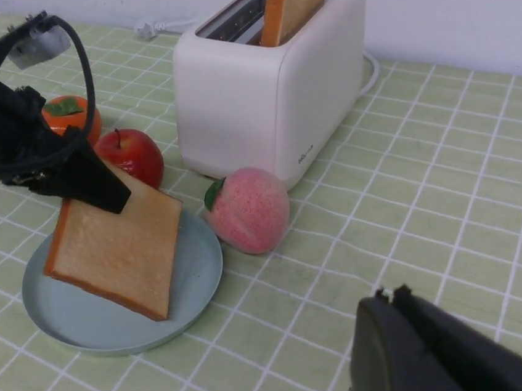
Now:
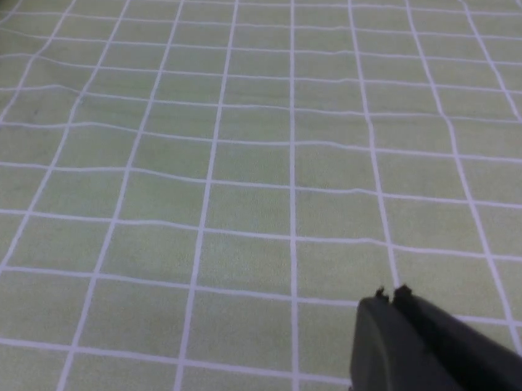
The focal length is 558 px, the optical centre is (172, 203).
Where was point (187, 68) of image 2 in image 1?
[471, 279]
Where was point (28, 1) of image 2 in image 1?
[332, 172]
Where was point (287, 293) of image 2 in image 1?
out of view
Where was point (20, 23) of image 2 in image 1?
[325, 196]
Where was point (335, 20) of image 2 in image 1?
out of view
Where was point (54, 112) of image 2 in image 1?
[350, 300]
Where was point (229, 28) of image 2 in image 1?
[517, 239]
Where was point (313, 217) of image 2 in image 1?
out of view
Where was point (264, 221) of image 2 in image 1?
out of view
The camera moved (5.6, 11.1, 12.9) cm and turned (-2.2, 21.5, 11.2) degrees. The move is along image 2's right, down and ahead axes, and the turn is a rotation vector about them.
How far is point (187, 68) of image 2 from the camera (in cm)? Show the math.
Same point in image 1: (471, 279)
Lens distortion: small
With the camera's turn undone = (471, 279) rotated by (2.2, -21.5, -11.2) degrees = (244, 216)
Disparity in y = 216 - 68 = 148 px
Pixels from centre = 216 - 203 = 13 px
Depth = (focal length × move down - pixels from centre × move ahead) / disparity = (558 × 11.1 - 13 × 12.9) / 148 = (6193.8 - 167.7) / 148 = 6026.1 / 148 = 40.7 cm
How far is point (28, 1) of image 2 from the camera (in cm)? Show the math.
Same point in image 1: (332, 172)
Lens distortion: small
With the camera's turn undone = (332, 172) rotated by (2.2, -21.5, -11.2) degrees = (109, 142)
Disparity in y = 142 - 1 = 141 px
Pixels from centre = 142 - 203 = -61 px
Depth = (focal length × move down - pixels from centre × move ahead) / disparity = (558 × 11.1 - (-61) × 12.9) / 141 = (6193.8 - (-786.9)) / 141 = 6980.7 / 141 = 49.5 cm
